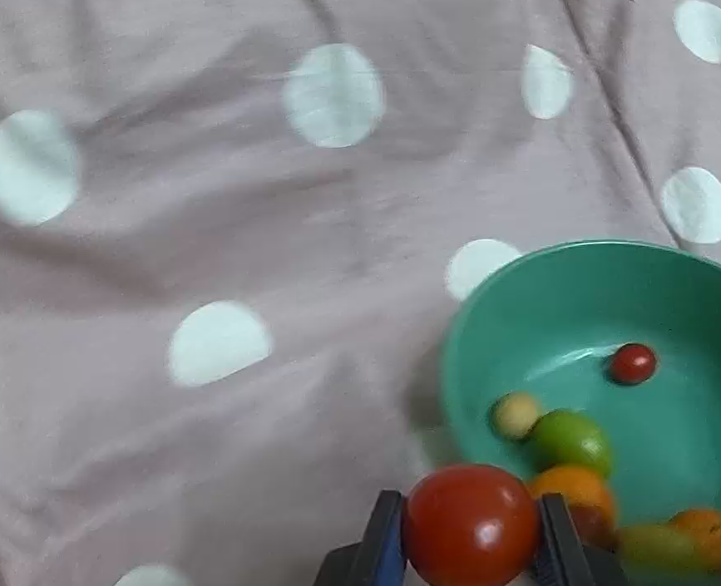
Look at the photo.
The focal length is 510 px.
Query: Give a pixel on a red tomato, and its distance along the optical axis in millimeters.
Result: (471, 528), 93 mm
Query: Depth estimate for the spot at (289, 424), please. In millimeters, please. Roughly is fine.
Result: around 280 mm
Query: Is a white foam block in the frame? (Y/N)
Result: N
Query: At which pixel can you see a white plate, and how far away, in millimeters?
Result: I don't see any white plate in this image.
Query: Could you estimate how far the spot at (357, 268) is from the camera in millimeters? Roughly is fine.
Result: around 370 mm
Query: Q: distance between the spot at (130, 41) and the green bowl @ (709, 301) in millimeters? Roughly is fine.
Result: around 382 mm
